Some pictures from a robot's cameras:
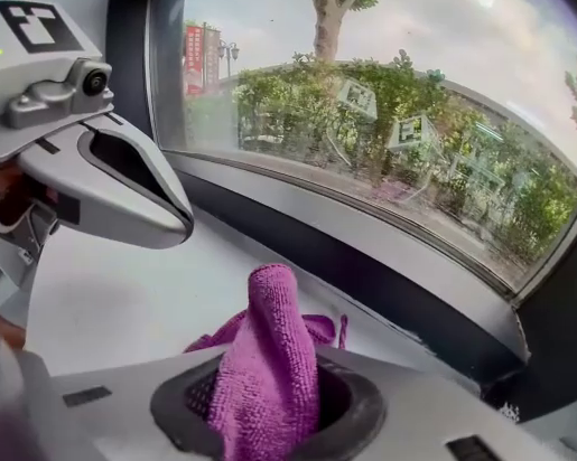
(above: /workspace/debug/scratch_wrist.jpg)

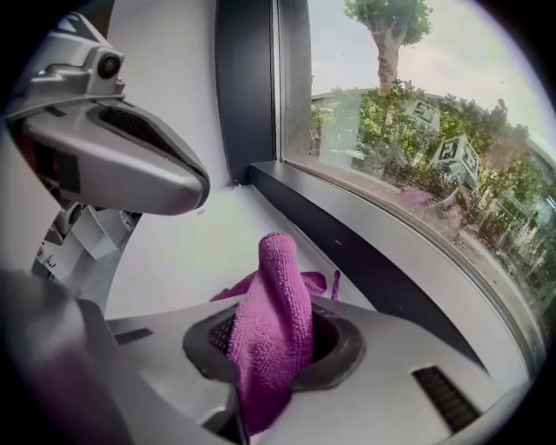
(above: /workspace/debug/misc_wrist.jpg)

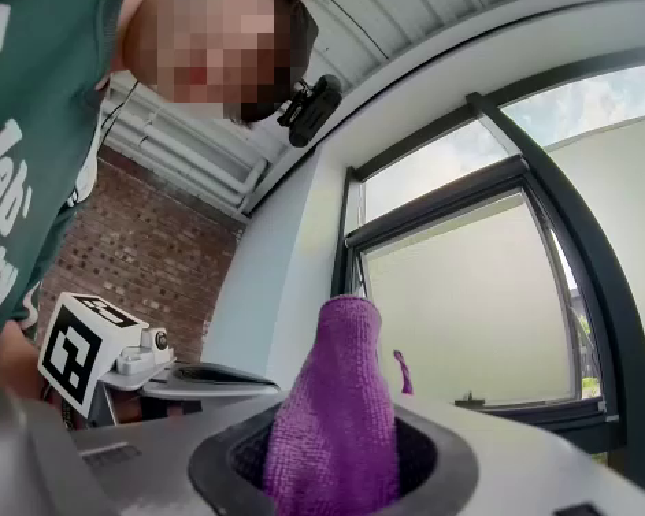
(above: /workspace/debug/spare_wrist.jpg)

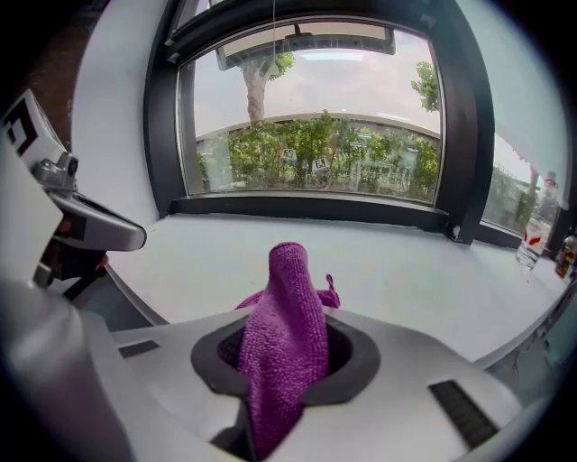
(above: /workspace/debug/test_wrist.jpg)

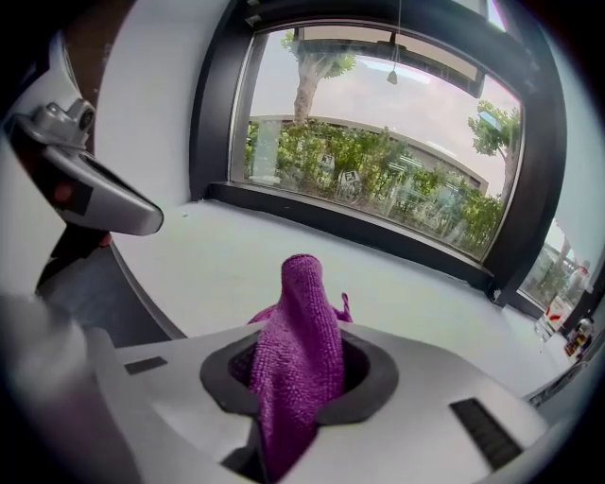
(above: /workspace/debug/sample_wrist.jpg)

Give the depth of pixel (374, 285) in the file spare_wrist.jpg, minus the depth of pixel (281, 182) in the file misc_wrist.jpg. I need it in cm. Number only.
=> 75.9
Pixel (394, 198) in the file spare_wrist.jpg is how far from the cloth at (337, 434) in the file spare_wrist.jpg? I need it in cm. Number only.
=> 113.9
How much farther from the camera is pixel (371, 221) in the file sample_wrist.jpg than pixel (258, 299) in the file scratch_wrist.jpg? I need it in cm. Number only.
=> 18.9
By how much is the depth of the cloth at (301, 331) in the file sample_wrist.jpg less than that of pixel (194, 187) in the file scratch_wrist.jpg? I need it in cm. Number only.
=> 16.8
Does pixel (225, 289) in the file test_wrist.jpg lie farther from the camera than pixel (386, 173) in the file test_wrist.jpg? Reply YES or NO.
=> NO
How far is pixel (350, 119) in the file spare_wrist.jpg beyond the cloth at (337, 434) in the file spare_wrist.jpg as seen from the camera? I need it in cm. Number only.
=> 106.9
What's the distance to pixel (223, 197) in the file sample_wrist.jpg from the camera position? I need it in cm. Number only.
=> 36.5
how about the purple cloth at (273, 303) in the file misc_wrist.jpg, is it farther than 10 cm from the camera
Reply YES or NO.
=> NO
